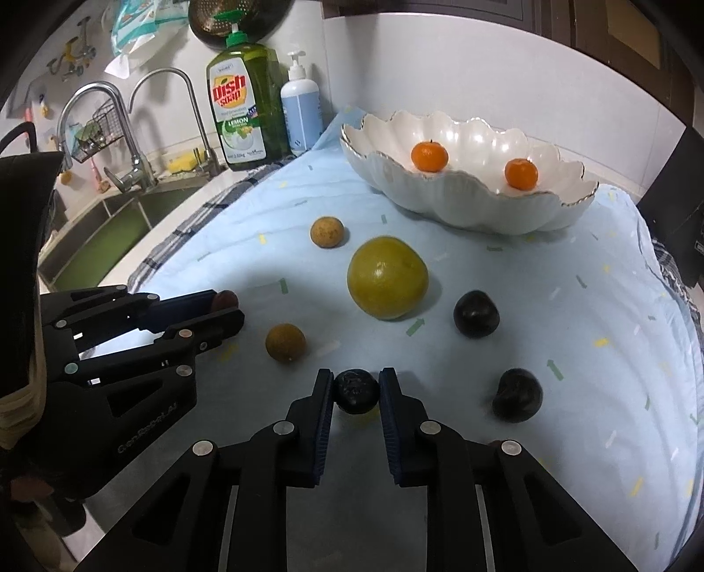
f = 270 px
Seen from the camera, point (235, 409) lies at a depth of 13.2 cm.
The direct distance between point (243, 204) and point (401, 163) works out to 20.0 cm.
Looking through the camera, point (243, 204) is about 27.8 cm away.
